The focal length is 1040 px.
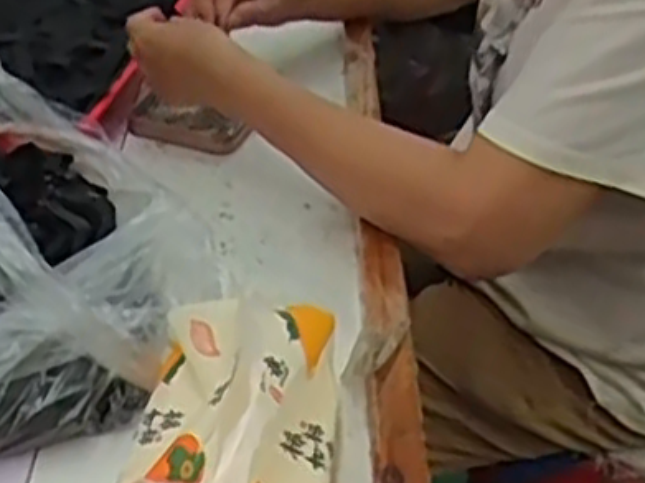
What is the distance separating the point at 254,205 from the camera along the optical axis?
761mm

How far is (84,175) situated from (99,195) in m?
0.035

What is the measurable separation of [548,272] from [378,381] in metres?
0.273

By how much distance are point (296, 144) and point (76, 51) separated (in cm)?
28.4

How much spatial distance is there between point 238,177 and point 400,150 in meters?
0.159

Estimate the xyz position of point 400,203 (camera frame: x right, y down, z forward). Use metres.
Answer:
(0.046, -0.023, 0.644)

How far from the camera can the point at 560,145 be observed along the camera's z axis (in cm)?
60.1

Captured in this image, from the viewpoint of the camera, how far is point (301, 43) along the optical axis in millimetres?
866

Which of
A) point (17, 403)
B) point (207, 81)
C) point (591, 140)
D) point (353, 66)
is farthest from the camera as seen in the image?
point (353, 66)

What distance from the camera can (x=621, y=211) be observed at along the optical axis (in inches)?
28.70

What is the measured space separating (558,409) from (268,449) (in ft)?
1.230

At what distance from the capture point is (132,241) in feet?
1.940

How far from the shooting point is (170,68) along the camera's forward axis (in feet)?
2.428

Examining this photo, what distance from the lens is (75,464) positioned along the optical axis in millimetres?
537

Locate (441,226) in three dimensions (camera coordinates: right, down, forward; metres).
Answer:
(0.071, -0.009, 0.642)

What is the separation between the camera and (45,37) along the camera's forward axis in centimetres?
88.0

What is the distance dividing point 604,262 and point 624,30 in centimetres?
22.8

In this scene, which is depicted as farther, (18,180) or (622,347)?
(622,347)

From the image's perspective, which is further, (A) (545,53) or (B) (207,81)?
(B) (207,81)

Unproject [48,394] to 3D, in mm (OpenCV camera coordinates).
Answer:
(-143, 80, 533)

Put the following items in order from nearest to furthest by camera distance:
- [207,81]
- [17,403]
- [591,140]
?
1. [17,403]
2. [591,140]
3. [207,81]

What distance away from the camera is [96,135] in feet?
2.284

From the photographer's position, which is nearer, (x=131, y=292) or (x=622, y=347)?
(x=131, y=292)
